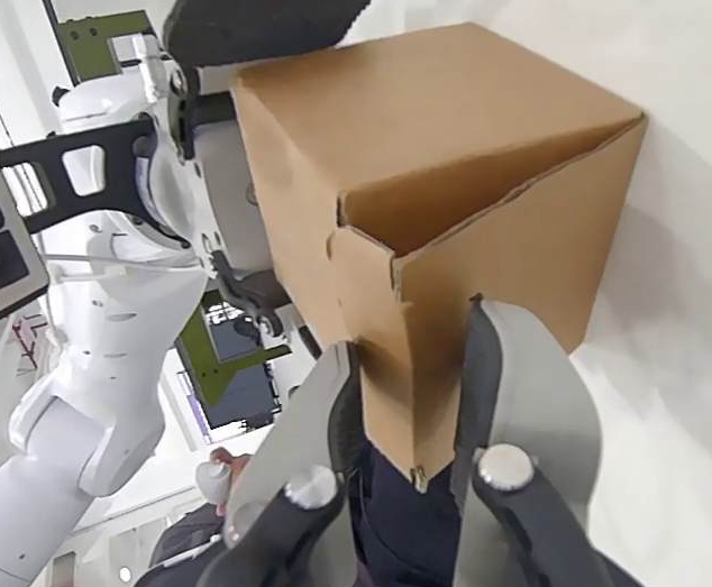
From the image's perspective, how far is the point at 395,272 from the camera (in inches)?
3.83

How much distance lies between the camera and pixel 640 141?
0.411 ft

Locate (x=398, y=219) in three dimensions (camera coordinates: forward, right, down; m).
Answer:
(0.108, 0.007, -0.015)

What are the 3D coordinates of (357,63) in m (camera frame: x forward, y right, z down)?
(0.153, 0.000, -0.063)

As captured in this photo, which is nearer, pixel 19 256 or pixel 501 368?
pixel 501 368

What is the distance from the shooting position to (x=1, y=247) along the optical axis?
0.628 ft

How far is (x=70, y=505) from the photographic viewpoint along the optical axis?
1.664ft

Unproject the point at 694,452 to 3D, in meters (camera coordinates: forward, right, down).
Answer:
(0.137, 0.095, 0.045)

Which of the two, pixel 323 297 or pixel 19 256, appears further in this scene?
pixel 19 256

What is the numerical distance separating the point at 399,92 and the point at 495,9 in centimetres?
5.8

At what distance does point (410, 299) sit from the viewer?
0.330ft

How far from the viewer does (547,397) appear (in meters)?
0.086

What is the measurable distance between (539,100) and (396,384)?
0.076m

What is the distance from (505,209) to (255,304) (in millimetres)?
121

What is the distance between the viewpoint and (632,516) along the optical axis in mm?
176

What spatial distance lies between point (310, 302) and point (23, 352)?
7689 millimetres

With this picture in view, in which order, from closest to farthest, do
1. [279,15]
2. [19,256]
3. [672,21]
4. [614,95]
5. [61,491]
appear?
[672,21]
[614,95]
[279,15]
[19,256]
[61,491]

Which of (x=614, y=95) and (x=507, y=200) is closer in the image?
(x=507, y=200)

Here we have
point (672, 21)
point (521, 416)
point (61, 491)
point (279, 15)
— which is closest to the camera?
point (521, 416)

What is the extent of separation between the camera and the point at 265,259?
0.696ft

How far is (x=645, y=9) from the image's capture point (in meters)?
0.115

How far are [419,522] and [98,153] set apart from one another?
637mm

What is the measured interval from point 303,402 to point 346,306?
0.082 ft
